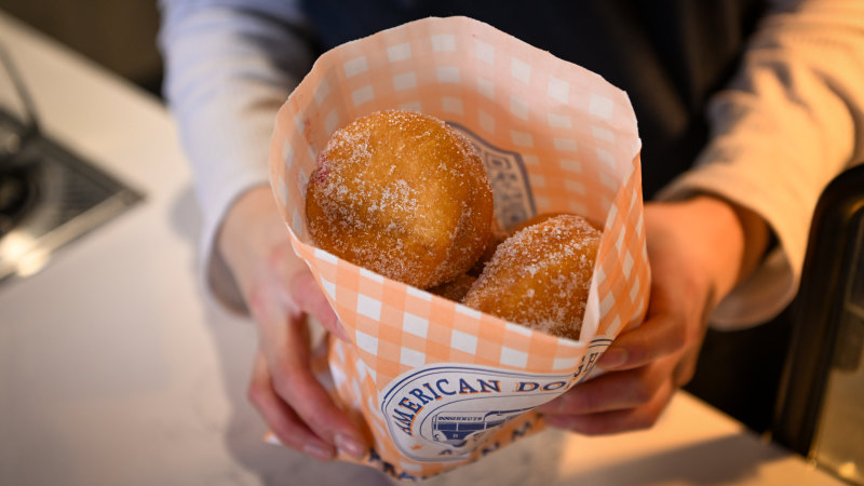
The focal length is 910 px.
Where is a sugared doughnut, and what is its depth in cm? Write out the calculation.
Location: (401, 199)
Endpoints: (319, 164), (487, 233)
Size in the image = sqrt((487 - 319)**2 + (233 - 164)**2) = 182 px
Actual size ~ 7.8 cm
Depth = focal length * actual size / size in the image = 910 * 7.8 / 182 = 39.0 cm
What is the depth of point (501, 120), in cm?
42.0
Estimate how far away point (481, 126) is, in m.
0.430
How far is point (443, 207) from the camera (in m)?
0.385
